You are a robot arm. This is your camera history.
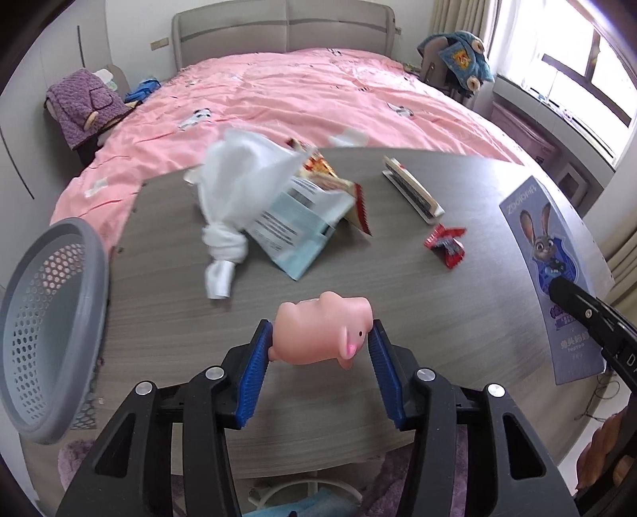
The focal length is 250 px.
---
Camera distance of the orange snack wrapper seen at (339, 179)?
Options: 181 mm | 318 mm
181 mm
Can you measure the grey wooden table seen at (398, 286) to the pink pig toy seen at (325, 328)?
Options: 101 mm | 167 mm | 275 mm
101 mm
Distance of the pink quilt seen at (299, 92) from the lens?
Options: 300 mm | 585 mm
585 mm
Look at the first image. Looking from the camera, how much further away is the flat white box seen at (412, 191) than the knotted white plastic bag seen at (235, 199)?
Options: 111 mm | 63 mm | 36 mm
63 mm
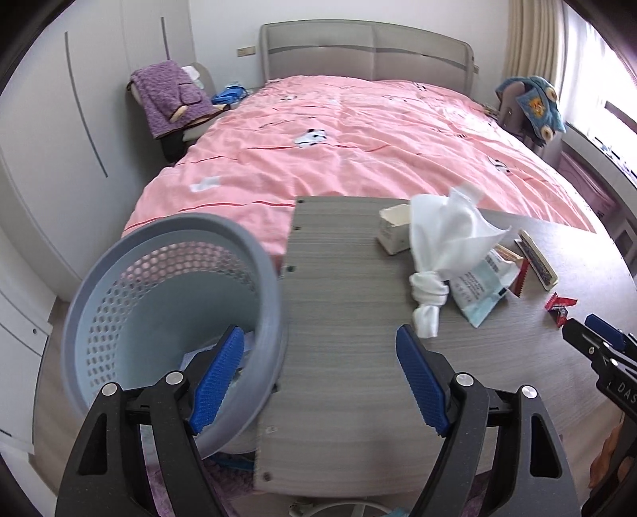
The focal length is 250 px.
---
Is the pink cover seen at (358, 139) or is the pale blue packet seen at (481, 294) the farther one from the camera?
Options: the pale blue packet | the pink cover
the pink cover
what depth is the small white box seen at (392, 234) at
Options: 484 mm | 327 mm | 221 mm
221 mm
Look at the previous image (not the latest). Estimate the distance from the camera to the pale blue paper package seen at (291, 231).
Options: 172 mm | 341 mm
172 mm
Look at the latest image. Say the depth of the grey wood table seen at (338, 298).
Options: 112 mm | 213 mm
213 mm
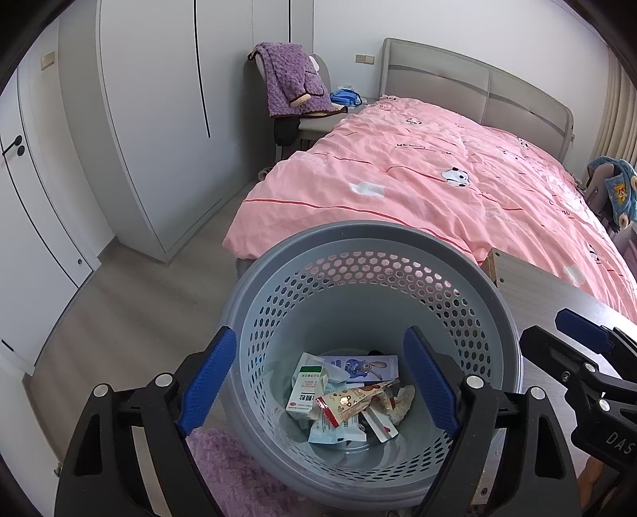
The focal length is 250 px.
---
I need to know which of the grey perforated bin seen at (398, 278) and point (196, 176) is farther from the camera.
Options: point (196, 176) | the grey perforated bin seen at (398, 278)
point (196, 176)
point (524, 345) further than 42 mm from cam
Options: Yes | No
Yes
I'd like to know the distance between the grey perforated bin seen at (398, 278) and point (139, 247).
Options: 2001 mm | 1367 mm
1367 mm
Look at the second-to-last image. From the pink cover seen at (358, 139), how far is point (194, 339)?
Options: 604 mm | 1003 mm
604 mm
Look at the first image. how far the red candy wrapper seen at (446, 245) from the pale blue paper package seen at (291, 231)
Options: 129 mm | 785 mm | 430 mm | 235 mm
129 mm
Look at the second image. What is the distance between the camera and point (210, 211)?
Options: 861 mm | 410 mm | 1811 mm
410 mm
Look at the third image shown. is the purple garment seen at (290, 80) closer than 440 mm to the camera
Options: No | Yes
No
